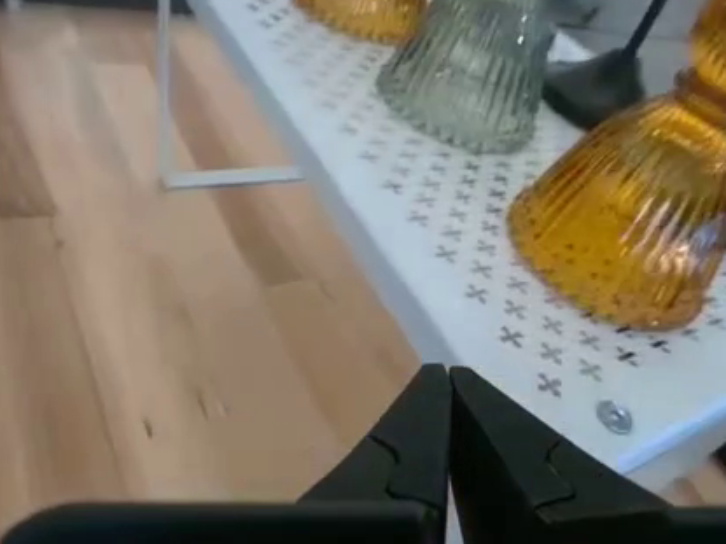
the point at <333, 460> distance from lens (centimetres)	27.7
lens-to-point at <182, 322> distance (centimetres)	31.3
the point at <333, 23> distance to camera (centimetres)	25.5
